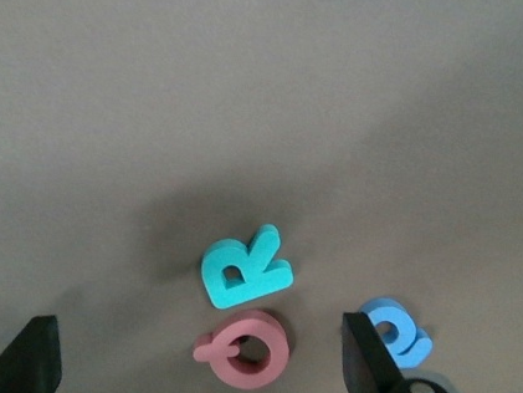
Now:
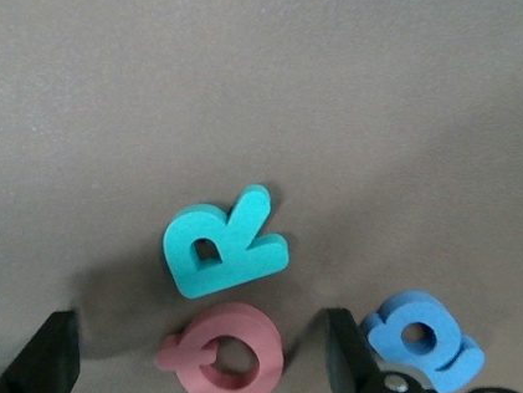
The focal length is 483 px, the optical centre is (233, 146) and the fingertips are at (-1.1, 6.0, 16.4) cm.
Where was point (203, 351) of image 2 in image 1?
[229, 347]
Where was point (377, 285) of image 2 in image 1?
[356, 293]
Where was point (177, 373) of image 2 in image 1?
[210, 363]
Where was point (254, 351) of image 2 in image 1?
[267, 345]
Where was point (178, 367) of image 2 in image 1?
[211, 359]
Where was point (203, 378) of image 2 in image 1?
[229, 366]
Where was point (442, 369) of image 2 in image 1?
[403, 354]
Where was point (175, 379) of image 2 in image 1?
[209, 368]
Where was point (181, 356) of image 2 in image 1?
[213, 350]
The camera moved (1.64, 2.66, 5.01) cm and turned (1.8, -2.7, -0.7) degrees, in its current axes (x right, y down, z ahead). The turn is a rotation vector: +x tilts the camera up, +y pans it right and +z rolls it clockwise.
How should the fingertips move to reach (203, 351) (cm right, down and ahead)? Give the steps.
In image 1: (229, 347)
Lens distortion: small
Without the rotation = (229, 347) rotated by (-1.8, 2.7, 0.7) degrees = (249, 365)
Parallax in x = 249 − 203 = 46 px
Pixels from centre = 249 − 233 = 16 px
Depth = (focal length × move right − pixels from centre × move ahead) ÷ parallax = (483 × 1.64 − 16 × 5.01) ÷ 46 = (792.12 − 80.16) ÷ 46 = 711.96 ÷ 46 = 15.5 cm
Right of the camera = (x − centre x) × depth ÷ focal length = (203 − 233) × 15.5 ÷ 483 = -1.0 cm
Down from the camera = (y − centre y) × depth ÷ focal length = (351 − 146) × 15.5 ÷ 483 = 6.6 cm
From the fingertips = (right, down, depth) − fingertips = (-1.0, 6.6, 15.5) − (-1.1, 6.0, 16.4) = (0.1, 0.6, -0.9) cm
Would the fingertips close on that exact spot? yes
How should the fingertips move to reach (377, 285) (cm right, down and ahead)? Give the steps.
In image 1: (356, 293)
Lens distortion: small
Without the rotation = (356, 293) rotated by (-1.8, 2.7, 0.7) degrees = (380, 314)
Parallax in y = 314 − 285 = 29 px
Pixels from centre = 314 − 146 = 168 px
Depth = (focal length × move down − pixels from centre × move ahead) ÷ parallax = (483 × 2.66 − 168 × 5.01) ÷ 29 = (1284.78 − 841.68) ÷ 29 = 443.1 ÷ 29 = 15.3 cm
Right of the camera = (x − centre x) × depth ÷ focal length = (377 − 233) × 15.3 ÷ 483 = 4.6 cm
Down from the camera = (y − centre y) × depth ÷ focal length = (285 − 146) × 15.3 ÷ 483 = 4.4 cm
From the fingertips = (right, down, depth) − fingertips = (4.6, 4.4, 15.3) − (-1.1, 6.0, 16.4) = (5.7, -1.6, -1.1) cm
Would the fingertips close on that exact spot? no
